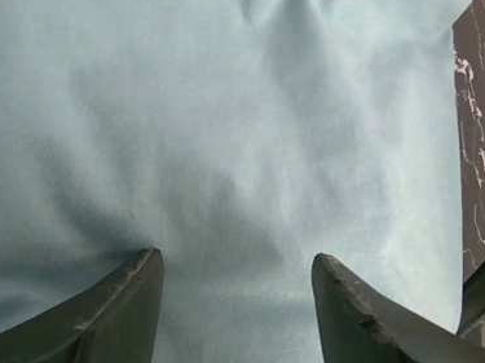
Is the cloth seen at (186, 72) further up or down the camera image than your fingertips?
up

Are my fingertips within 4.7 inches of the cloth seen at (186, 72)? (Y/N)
Y

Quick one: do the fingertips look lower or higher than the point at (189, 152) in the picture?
lower

